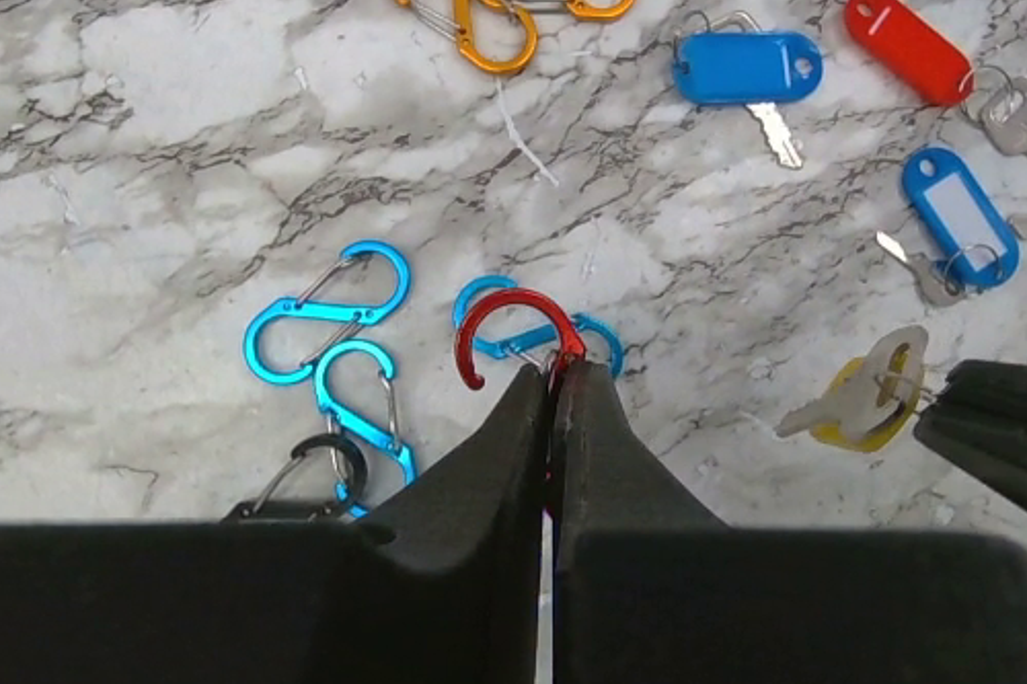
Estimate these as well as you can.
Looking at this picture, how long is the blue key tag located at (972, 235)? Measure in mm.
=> Around 48 mm long.
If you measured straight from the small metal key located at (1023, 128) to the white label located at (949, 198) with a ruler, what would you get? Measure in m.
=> Close to 0.038 m.
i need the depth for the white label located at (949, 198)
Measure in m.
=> Looks like 0.252 m.
